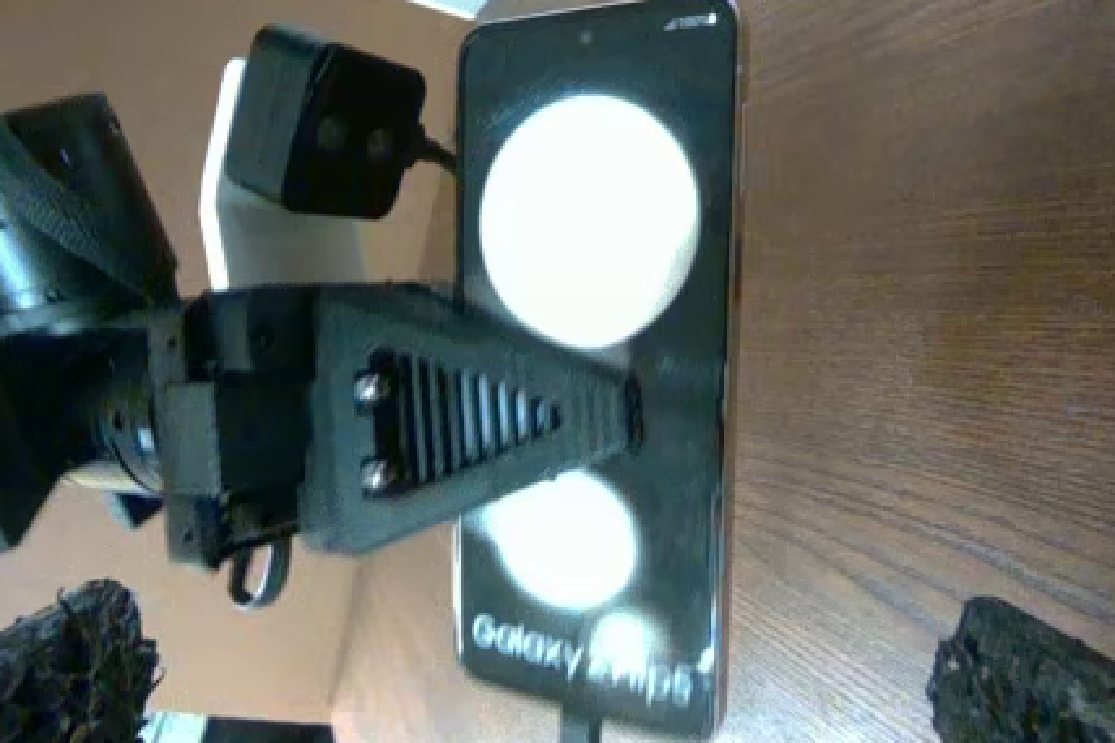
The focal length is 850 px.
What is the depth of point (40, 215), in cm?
22.6
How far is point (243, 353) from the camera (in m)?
0.192
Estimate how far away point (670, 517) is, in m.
0.180
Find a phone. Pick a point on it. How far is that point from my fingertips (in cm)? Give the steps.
Where the fingertips would meet: pixel (550, 633), depth: about 9.5 cm
Phone: pixel (597, 95), depth: about 18.7 cm
Forward = object depth - fingertip depth = 18.7 - 9.5 = 9.2 cm
Right of the fingertips: about 1.0 cm
Down from the fingertips: about -8.5 cm
Total distance = sqrt(forward^2 + right^2 + down^2) = sqrt(9.2^2 + 1.0^2 + (-8.5)^2) = 12.6 cm
